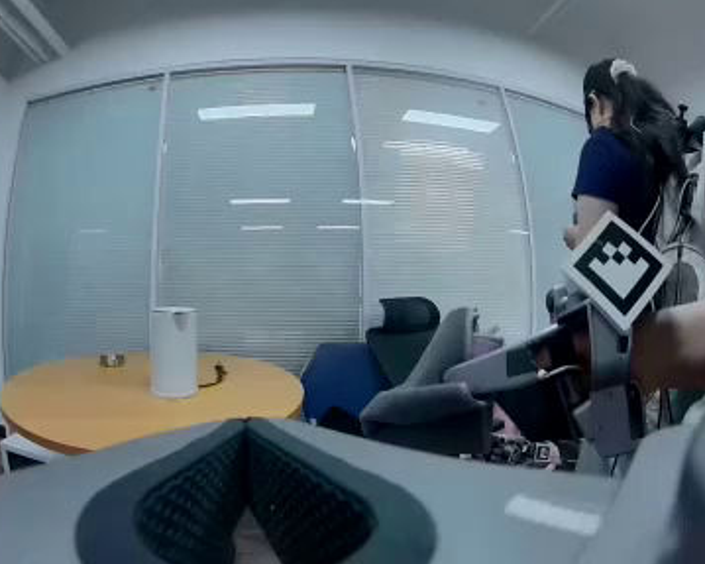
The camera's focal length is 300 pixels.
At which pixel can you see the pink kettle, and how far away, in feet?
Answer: Pink kettle not found.
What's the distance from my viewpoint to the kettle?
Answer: 2.2 ft.
